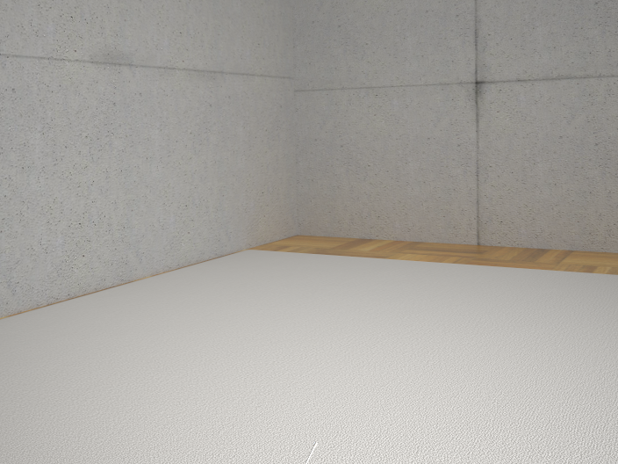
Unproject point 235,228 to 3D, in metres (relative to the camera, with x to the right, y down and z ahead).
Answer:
(-0.49, -0.02, 5.18)

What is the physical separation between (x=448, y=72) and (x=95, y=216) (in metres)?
2.56

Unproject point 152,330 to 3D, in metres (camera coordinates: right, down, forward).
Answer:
(-0.65, 0.41, 3.27)

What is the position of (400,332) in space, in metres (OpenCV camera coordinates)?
(0.37, 0.40, 3.16)

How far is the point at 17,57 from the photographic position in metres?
3.52

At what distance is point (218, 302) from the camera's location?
3749 mm

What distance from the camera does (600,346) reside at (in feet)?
9.54

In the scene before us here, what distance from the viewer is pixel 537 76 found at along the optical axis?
492cm

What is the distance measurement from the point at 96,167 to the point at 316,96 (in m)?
2.15

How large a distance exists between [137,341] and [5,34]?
1533 mm

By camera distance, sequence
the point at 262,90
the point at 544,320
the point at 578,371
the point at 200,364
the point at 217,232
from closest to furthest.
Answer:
1. the point at 578,371
2. the point at 200,364
3. the point at 544,320
4. the point at 217,232
5. the point at 262,90

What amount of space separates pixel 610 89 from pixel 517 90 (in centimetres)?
57

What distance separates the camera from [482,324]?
128 inches

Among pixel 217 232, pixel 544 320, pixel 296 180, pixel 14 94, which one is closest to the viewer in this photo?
pixel 544 320

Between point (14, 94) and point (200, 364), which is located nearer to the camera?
point (200, 364)

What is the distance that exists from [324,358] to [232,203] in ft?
8.03

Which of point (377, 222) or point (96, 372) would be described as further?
point (377, 222)

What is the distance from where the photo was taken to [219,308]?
3.64 metres

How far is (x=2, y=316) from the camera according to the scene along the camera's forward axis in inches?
140

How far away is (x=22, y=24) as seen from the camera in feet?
11.6

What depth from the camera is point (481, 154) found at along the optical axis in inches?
203

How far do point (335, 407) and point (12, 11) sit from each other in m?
2.37

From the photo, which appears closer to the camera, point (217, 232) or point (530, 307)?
point (530, 307)
